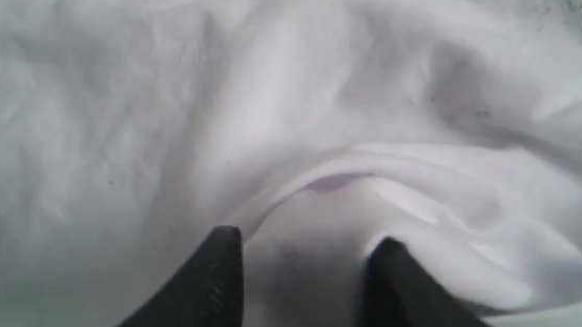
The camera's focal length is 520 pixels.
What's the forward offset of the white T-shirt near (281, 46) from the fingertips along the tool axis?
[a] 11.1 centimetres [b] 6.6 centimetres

[a] 11.1 centimetres

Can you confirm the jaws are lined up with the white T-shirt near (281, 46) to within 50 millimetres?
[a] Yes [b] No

[a] Yes

